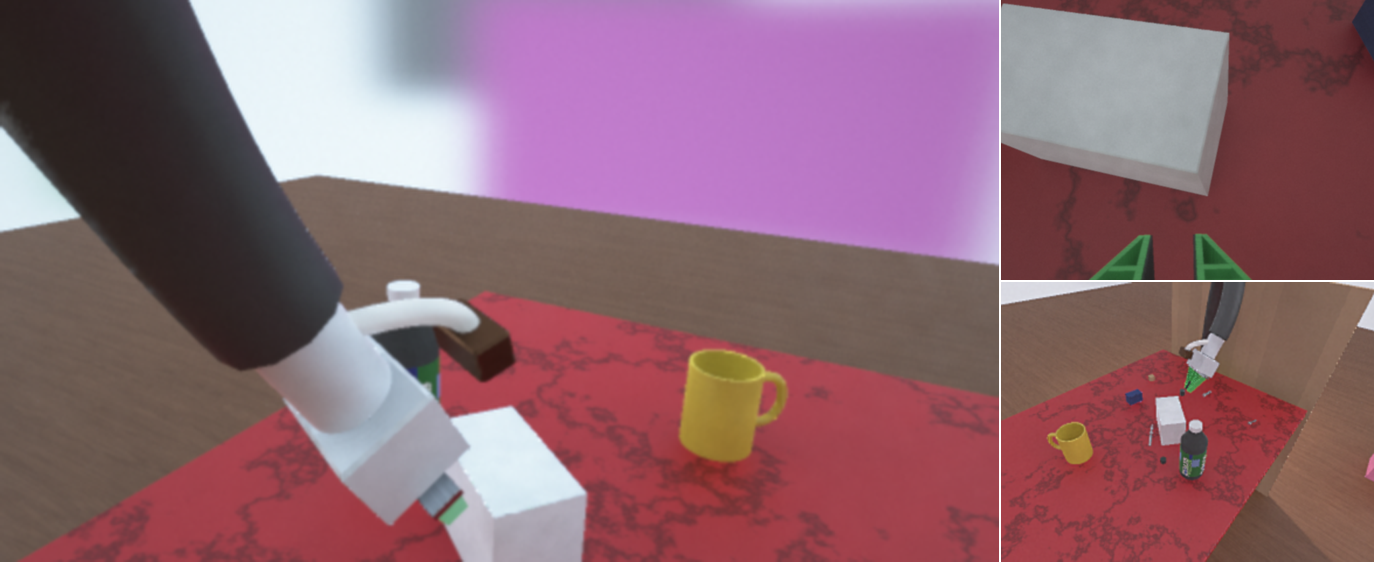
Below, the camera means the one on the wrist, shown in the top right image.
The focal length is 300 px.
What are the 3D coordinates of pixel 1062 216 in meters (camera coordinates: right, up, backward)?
(-0.090, -0.054, -0.220)

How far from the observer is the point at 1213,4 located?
258 mm

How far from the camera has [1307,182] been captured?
0.681ft

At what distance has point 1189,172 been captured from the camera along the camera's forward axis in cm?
13.1

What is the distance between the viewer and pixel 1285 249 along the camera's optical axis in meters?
0.197

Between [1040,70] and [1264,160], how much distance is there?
15.2cm

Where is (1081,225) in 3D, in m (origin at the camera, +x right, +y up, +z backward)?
(-0.074, -0.060, -0.217)

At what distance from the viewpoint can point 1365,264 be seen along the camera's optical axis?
190 mm

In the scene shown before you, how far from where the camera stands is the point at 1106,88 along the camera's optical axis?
147 mm

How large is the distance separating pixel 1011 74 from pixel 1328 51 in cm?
21.8

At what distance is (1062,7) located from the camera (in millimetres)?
276

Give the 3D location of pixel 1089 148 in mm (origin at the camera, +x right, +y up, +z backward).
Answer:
(-45, -4, -139)

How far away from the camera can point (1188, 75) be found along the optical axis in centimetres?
14.4

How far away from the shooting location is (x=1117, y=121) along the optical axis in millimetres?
141
